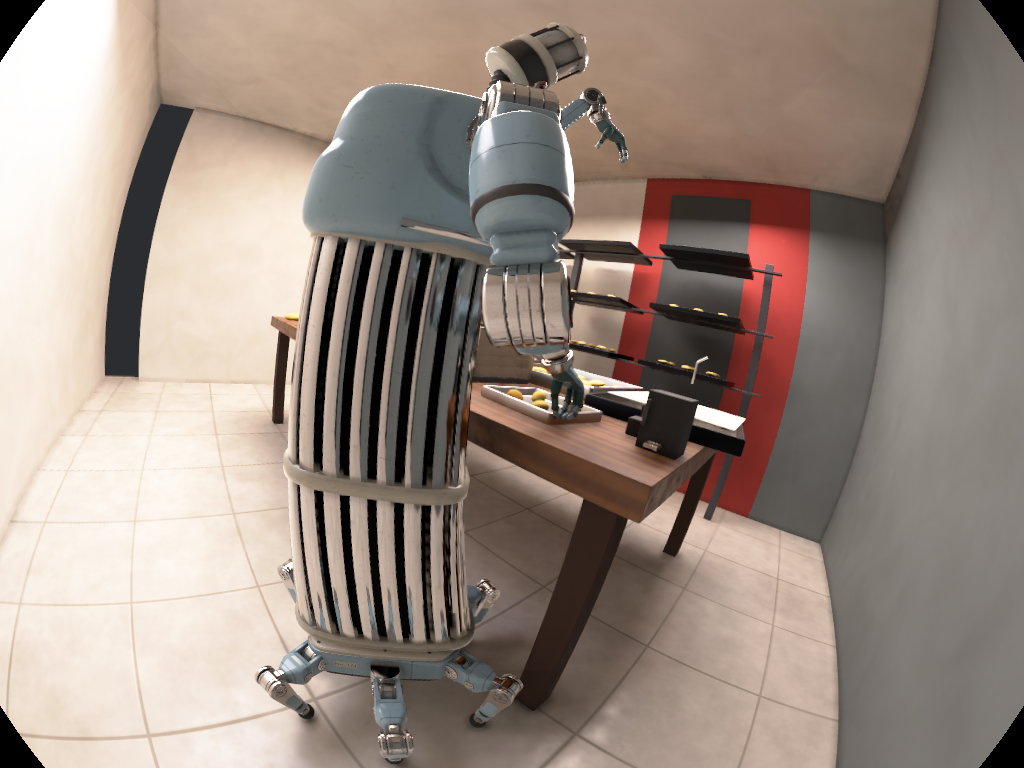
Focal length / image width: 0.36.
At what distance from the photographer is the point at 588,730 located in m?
0.67

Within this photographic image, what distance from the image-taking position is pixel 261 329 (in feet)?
10.14

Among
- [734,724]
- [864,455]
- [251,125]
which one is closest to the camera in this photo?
[734,724]

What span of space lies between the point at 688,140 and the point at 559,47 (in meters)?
2.26

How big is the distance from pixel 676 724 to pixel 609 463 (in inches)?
37.07

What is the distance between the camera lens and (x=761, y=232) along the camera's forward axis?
2257 mm

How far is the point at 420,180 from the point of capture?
0.45 meters

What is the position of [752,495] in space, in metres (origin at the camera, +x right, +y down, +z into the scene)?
(1.865, 0.865, 2.310)

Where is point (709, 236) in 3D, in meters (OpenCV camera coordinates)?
(1.639, -1.224, 2.550)

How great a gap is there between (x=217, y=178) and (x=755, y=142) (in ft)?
14.88

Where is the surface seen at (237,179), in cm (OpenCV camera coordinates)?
(-266.0, -198.2, 242.8)

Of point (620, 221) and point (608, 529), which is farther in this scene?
point (620, 221)

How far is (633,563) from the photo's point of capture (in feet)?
5.31

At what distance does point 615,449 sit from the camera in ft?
2.35

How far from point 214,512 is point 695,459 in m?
1.86

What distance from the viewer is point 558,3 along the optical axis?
1.08m

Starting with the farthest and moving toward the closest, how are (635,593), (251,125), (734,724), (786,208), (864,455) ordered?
(251,125) → (786,208) → (864,455) → (635,593) → (734,724)

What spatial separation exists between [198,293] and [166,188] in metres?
1.12

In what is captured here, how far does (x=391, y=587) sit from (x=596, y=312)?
305.0cm

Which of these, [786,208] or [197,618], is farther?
[786,208]

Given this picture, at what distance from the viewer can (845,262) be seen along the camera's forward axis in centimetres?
181.0

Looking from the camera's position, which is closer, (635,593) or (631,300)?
(635,593)

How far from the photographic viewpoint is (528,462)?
27.47 inches
